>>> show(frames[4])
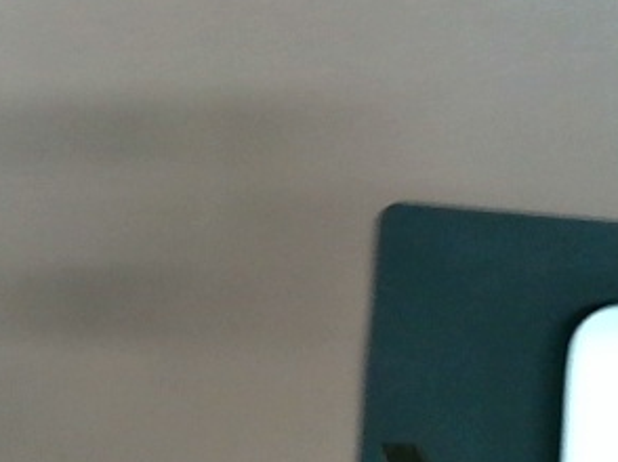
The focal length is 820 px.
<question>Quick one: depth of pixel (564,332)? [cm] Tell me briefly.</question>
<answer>Approximately 37.5 cm.</answer>
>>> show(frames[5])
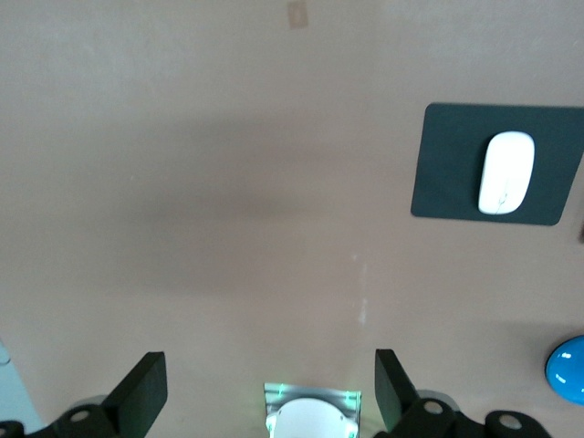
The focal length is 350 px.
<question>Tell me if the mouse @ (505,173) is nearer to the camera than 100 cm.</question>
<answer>yes</answer>
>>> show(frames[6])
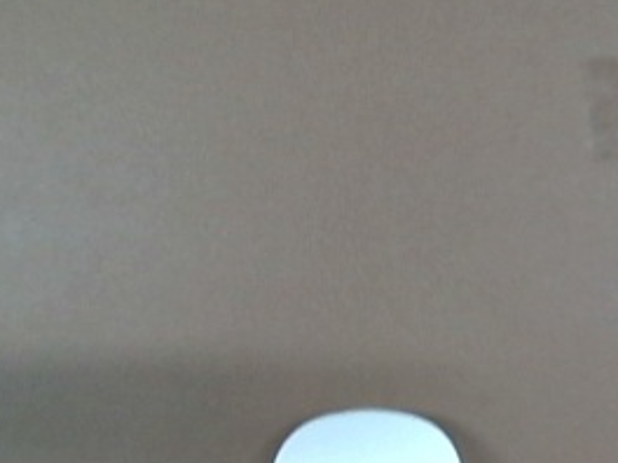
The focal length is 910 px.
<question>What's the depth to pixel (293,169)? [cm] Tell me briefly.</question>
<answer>Estimated at 27.4 cm.</answer>
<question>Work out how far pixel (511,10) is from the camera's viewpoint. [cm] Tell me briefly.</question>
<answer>26.3 cm.</answer>
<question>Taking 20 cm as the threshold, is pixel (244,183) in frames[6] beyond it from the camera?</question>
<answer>yes</answer>
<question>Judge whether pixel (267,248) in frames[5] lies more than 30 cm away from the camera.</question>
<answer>yes</answer>
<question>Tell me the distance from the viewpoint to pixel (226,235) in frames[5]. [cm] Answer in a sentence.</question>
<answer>The depth is 58.5 cm.</answer>
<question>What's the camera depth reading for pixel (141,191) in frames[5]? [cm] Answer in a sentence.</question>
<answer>I'd estimate 57.0 cm.</answer>
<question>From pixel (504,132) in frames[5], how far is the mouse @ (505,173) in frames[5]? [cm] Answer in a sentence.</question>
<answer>I'd say 5.4 cm.</answer>
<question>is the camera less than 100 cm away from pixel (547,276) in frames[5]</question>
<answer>yes</answer>
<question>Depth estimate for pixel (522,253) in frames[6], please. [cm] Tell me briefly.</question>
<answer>Somewhere near 26.0 cm.</answer>
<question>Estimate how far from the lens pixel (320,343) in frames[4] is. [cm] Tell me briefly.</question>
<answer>38.5 cm, roughly.</answer>
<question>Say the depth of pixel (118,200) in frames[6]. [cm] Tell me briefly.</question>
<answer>Maybe 28.3 cm.</answer>
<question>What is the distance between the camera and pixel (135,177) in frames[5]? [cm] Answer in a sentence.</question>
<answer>It's roughly 56.1 cm from the lens.</answer>
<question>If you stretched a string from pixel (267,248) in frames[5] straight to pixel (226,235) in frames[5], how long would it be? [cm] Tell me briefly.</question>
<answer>roughly 7.1 cm</answer>
